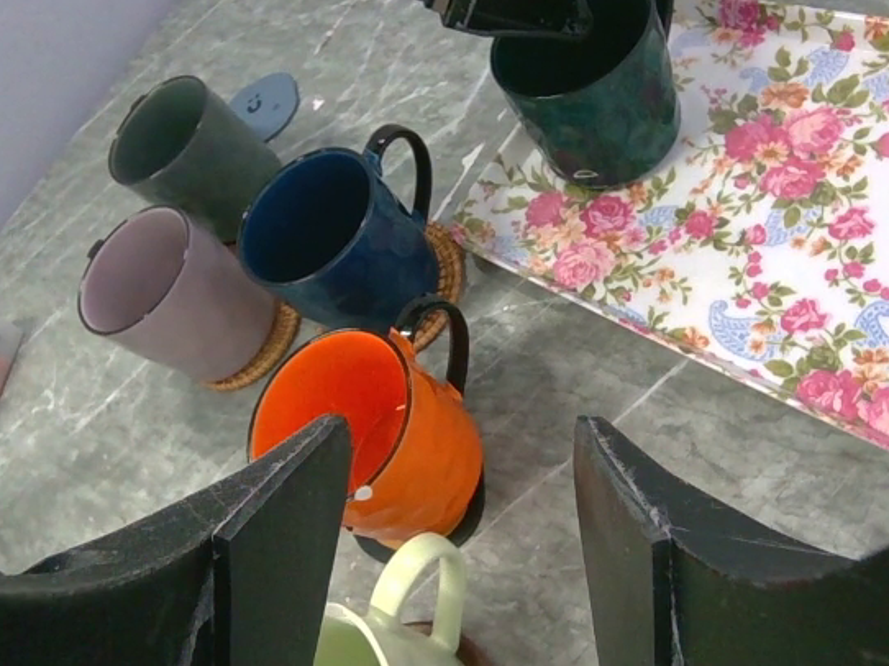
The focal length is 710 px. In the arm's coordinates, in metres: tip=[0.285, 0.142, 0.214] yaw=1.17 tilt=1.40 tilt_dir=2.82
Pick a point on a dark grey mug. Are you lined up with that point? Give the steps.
Dark grey mug: at (192, 159)
Going straight down, the gripper lands at: (666, 593)
Error right in the image ≈ -0.256 m
Error up in the image ≈ 0.271 m
Image right, in the arm's axes = (cos(yaw), sin(yaw)) = (cos(1.17), sin(1.17)) = (0.390, 0.921)
Image up, in the arm's axes = (-sin(yaw), cos(yaw)) = (-0.921, 0.390)
Move = error right * image right + error up * image up = -0.256 * (0.390, 0.921) + 0.271 * (-0.921, 0.390) = (-0.349, -0.130) m
New position = tip + move = (0.285, 0.142) + (-0.349, -0.130) = (-0.064, 0.012) m
Distance to move = sqrt((-0.349)^2 + (-0.130)^2) = 0.372 m
Lined up (within 0.02 m)? 0.372 >= 0.02, so no
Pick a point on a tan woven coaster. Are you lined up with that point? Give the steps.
Tan woven coaster: at (227, 386)
Going straight down, the gripper lands at: (666, 593)
Error right in the image ≈ -0.274 m
Error up in the image ≈ 0.149 m
Image right, in the arm's axes = (cos(yaw), sin(yaw)) = (cos(1.17), sin(1.17)) = (0.390, 0.921)
Image up, in the arm's axes = (-sin(yaw), cos(yaw)) = (-0.921, 0.390)
Move = error right * image right + error up * image up = -0.274 * (0.390, 0.921) + 0.149 * (-0.921, 0.390) = (-0.244, -0.194) m
New position = tip + move = (0.285, 0.142) + (-0.244, -0.194) = (0.041, -0.052) m
Distance to move = sqrt((-0.244)^2 + (-0.194)^2) = 0.312 m
Lined up (within 0.02 m)? 0.312 >= 0.02, so no
